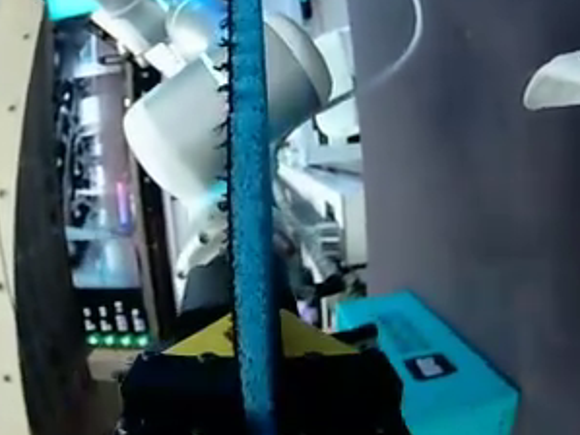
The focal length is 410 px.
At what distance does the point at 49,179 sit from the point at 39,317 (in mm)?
2302

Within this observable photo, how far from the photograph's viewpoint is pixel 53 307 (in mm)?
5983

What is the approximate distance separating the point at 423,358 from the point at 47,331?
22.558 ft

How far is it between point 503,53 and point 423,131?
0.244 meters

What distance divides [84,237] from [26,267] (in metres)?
1.423

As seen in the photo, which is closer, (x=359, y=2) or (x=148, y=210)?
(x=359, y=2)

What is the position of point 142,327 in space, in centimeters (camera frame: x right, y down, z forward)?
(-272.0, 214.1, 723.6)

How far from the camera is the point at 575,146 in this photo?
0.278 metres

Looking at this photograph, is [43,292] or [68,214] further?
[68,214]

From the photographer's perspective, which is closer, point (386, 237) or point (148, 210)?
point (386, 237)

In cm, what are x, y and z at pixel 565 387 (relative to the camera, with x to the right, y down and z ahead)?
(25.5, 16.8, 29.6)

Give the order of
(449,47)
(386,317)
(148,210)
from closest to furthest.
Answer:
(449,47)
(386,317)
(148,210)

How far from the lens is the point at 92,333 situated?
22.720 ft

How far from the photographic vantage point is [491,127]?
1.340 feet

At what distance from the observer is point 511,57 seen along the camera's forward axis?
345 mm

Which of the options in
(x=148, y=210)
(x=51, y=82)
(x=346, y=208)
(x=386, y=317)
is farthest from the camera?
(x=148, y=210)

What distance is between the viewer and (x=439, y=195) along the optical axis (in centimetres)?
57.1

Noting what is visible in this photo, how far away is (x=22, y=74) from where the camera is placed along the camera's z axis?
4.777m

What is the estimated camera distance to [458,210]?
51.2cm

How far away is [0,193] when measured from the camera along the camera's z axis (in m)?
4.810

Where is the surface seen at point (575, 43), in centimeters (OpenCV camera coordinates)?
(23.4, -12.7, 25.0)

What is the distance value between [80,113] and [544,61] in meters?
7.178

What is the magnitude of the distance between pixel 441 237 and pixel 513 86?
27.2 cm
